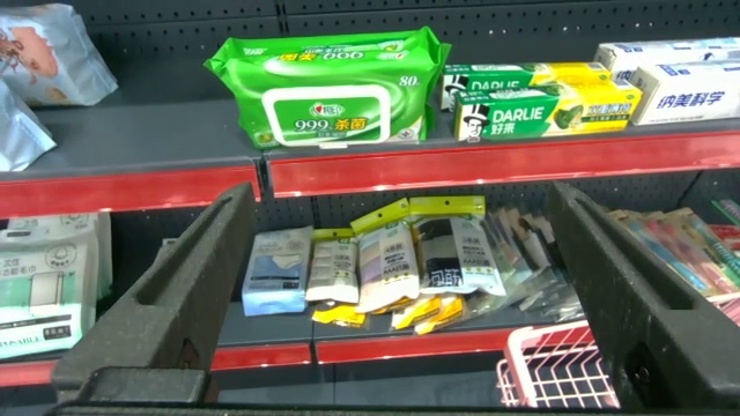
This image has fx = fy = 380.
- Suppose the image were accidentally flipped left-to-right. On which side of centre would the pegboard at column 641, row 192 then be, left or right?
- left
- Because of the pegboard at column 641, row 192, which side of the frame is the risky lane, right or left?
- right
